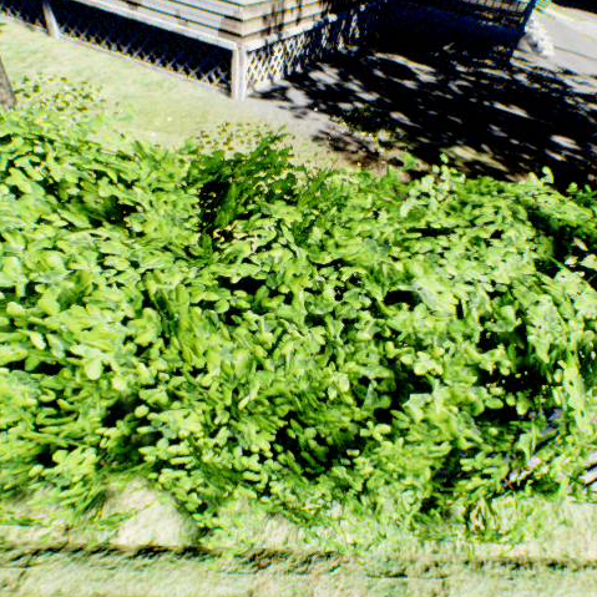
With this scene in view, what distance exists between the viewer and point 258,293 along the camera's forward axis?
66.9 inches

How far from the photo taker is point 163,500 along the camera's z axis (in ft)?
7.03

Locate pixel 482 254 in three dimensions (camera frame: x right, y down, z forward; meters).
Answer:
(0.90, -0.22, 1.91)

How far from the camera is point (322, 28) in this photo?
34.1 feet

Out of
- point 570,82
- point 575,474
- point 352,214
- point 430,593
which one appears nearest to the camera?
point 352,214

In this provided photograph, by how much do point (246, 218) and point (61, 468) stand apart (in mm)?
1583

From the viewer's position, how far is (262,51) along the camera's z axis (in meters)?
8.28

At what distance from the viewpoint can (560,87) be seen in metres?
12.6

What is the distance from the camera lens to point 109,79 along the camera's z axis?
8023 mm

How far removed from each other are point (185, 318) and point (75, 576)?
2235mm

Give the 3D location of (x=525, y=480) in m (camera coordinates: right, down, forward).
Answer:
(1.34, 1.06, 2.39)

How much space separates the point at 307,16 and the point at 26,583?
10975 mm

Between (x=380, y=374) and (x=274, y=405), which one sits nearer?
(x=380, y=374)

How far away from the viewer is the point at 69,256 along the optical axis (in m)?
1.79

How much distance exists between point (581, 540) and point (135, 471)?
11.1ft

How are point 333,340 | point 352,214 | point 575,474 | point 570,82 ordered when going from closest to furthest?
point 333,340 < point 352,214 < point 575,474 < point 570,82

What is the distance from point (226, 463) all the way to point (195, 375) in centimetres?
131

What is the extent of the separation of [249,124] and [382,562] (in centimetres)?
703

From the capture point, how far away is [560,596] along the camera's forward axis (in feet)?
9.38

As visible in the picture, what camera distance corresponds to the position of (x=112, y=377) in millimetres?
1541

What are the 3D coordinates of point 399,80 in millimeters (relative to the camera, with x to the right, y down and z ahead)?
(2842, -6149, 10730)

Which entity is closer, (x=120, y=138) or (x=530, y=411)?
(x=120, y=138)
